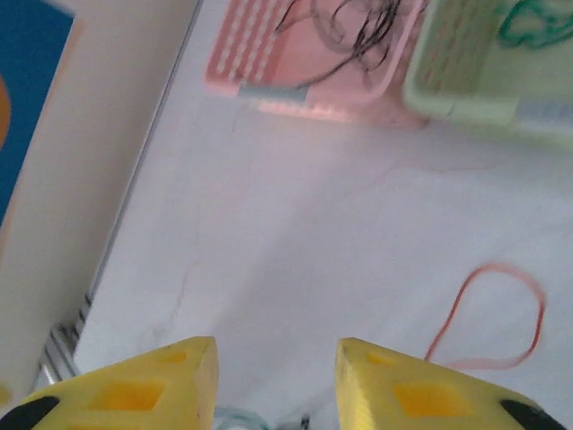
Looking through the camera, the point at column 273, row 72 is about 43.4 cm away.
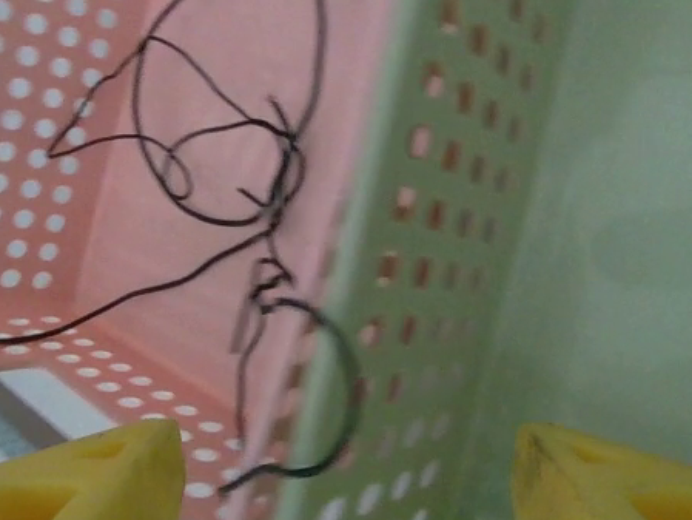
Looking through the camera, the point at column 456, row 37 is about 14.0 cm away.
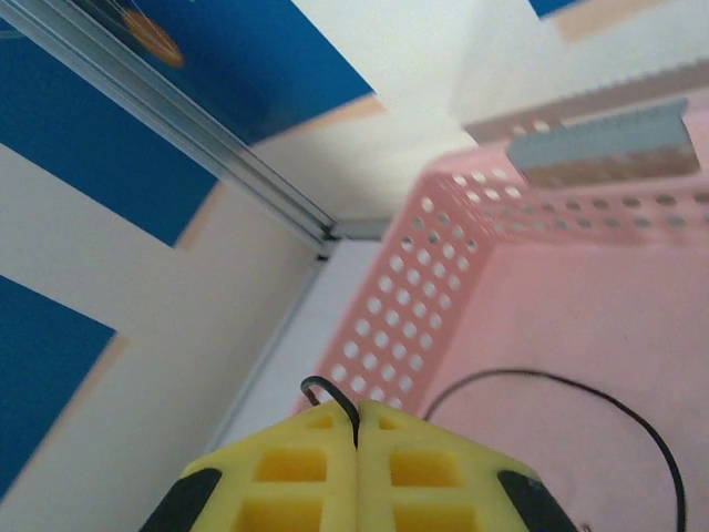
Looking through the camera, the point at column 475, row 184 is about 26.1 cm away.
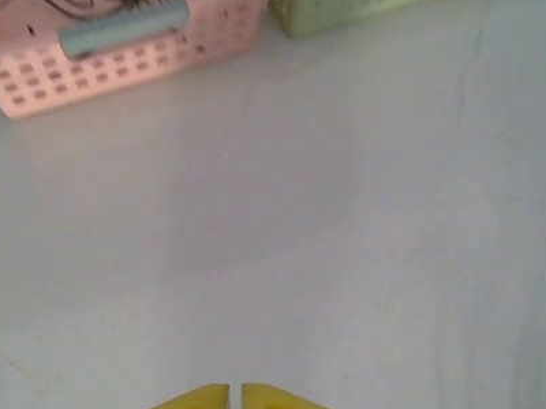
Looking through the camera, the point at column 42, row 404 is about 30.5 cm away.
